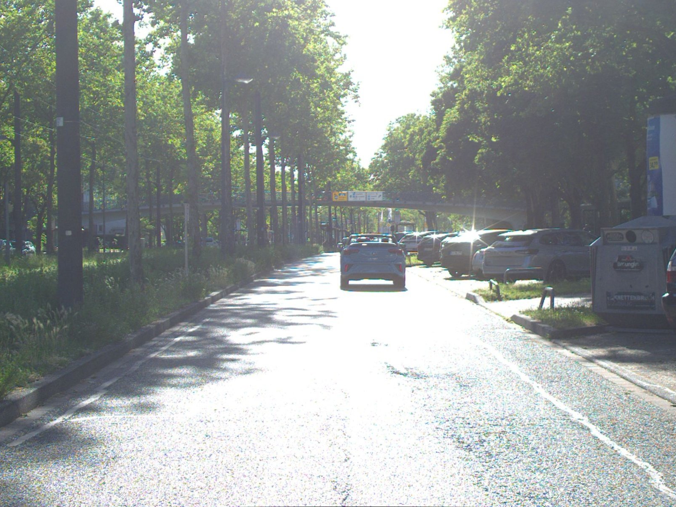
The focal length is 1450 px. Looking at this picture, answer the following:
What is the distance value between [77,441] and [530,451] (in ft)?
10.8

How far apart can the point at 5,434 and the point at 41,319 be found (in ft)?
15.6

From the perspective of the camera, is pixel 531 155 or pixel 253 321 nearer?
pixel 253 321

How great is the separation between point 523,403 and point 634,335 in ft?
26.0

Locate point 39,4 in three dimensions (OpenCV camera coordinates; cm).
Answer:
(-1280, -1062, 6224)

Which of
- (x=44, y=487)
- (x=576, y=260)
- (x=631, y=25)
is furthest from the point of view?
(x=631, y=25)

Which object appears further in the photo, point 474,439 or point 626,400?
point 626,400

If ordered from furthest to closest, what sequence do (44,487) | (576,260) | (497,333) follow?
(576,260) → (497,333) → (44,487)

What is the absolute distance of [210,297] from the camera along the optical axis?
28589mm

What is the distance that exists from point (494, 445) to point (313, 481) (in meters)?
2.18

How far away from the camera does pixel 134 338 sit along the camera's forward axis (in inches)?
696

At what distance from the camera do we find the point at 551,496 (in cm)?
860

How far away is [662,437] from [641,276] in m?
9.45

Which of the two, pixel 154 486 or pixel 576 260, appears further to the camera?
pixel 576 260

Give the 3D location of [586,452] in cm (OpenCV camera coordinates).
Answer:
(178, 142, 1034)

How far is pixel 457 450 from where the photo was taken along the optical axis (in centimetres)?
1039

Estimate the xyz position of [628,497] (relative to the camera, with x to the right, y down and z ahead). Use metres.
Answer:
(1.71, 1.43, 8.50)

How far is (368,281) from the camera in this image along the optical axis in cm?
3877

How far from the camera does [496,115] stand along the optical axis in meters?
67.6

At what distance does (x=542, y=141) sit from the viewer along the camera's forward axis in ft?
188

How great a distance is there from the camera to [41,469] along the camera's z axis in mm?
9414

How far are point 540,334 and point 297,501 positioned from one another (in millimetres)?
14120

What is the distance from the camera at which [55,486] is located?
28.6ft
